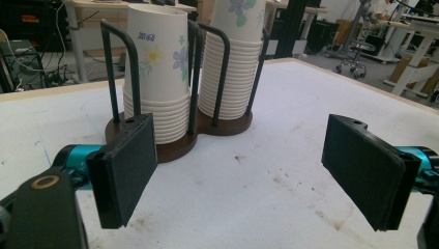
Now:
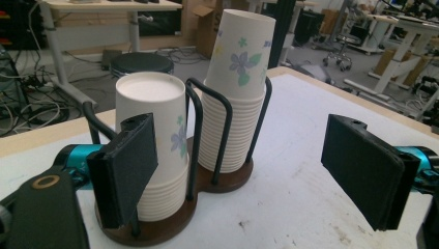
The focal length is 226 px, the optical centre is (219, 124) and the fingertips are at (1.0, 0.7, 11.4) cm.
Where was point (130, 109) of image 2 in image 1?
[140, 21]
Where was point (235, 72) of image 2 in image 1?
[233, 13]
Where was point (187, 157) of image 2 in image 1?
[188, 89]
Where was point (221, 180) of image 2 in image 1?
[220, 124]
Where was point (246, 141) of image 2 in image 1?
[246, 88]
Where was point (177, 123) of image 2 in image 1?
[179, 42]
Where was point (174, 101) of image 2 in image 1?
[176, 18]
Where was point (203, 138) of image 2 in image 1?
[203, 82]
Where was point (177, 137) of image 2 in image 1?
[179, 56]
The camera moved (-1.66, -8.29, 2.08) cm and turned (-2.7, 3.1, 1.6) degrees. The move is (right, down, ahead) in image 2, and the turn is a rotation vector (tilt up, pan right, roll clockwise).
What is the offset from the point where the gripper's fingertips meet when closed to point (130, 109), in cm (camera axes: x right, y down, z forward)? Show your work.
Match in image 1: (140, 21)
Lens distortion: small
With the camera's turn undone = (140, 21) rotated by (2.7, -3.1, -1.6) degrees = (121, 8)
Parallax in y = 8 - 109 = -101 px
Pixels from centre = 8 - 124 = -116 px
Depth = (focal length * move down - pixels from centre * move ahead) / parallax = (226 * (-8.29) - (-116) * 2.08) / (-101) = (-1873.54 - (-241.28)) / (-101) = -1632.26 / (-101) = 16.2 cm
Right of the camera = (x - centre x) * depth / focal length = (130 - 219) * 16.2 / 226 = -6.4 cm
Down from the camera = (y - centre y) * depth / focal length = (109 - 124) * 16.2 / 226 = -1.1 cm
Offset = (right, down, depth) - fingertips = (-6.4, -1.1, 16.2) - (1.0, 0.7, 11.4) = (-7.4, -1.8, 4.8) cm
If I closed now, would that point be between the fingertips? no
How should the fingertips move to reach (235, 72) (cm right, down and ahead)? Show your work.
Match in image 1: (233, 13)
Lens distortion: small
With the camera's turn undone = (233, 13) rotated by (2.7, -3.1, -1.6) degrees = (218, -1)
Parallax in y = -1 - 72 = -73 px
Pixels from centre = -1 - 124 = -125 px
Depth = (focal length * move down - pixels from centre * move ahead) / parallax = (226 * (-8.29) - (-125) * 2.08) / (-73) = (-1873.54 - (-260)) / (-73) = -1613.54 / (-73) = 22.1 cm
Right of the camera = (x - centre x) * depth / focal length = (235 - 219) * 22.1 / 226 = 1.6 cm
Down from the camera = (y - centre y) * depth / focal length = (72 - 124) * 22.1 / 226 = -5.1 cm
Offset = (right, down, depth) - fingertips = (1.6, -5.1, 22.1) - (1.0, 0.7, 11.4) = (0.6, -5.8, 10.7) cm
If I closed now, would that point be between the fingertips? no
